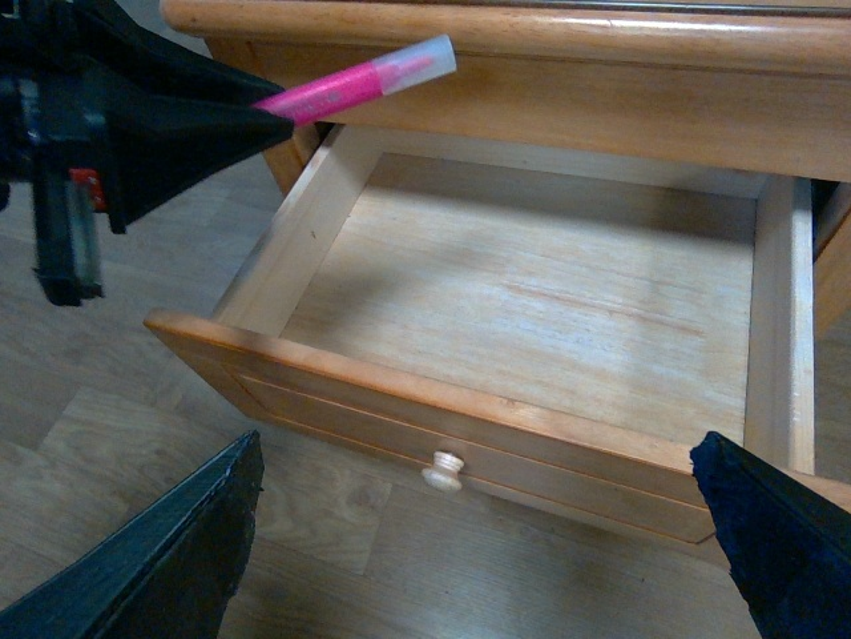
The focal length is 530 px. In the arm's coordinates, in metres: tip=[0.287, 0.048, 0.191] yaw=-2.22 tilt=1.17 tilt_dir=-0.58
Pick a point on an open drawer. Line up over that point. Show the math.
Open drawer: pixel (439, 413)
Spot straight below the gripper: below the picture
Error right in the picture ≈ -0.024 m
Error up in the picture ≈ 0.080 m
Picture right, in the arm's axes = (cos(yaw), sin(yaw)) = (cos(-2.22), sin(-2.22)) = (-0.605, -0.797)
Picture up, in the arm's axes = (-sin(yaw), cos(yaw)) = (0.797, -0.605)
Move = error right · picture right + error up · picture up = -0.024 · (-0.605, -0.797) + 0.080 · (0.797, -0.605) = (0.078, -0.029) m
Target = tip + move = (0.287, 0.048) + (0.078, -0.029) = (0.365, 0.019) m
Distance to move = √(0.078² + (-0.029)²) = 0.083 m
Lined up already (within 0.02 m)? 0.083 ≥ 0.02, so no
